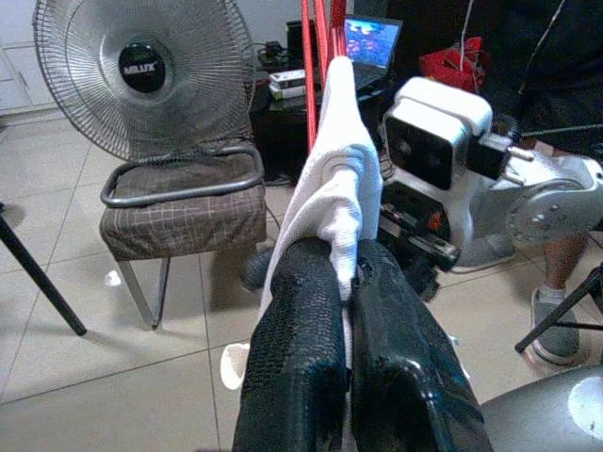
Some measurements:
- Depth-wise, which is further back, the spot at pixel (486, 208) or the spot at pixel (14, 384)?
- the spot at pixel (14, 384)
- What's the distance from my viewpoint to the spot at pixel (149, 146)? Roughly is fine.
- ~106 centimeters
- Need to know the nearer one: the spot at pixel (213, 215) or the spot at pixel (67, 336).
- the spot at pixel (213, 215)
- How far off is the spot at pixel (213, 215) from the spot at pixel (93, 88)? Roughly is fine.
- ~40 centimeters
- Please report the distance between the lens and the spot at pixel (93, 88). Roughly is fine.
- ~88 centimeters
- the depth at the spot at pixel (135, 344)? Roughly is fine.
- ~115 centimeters
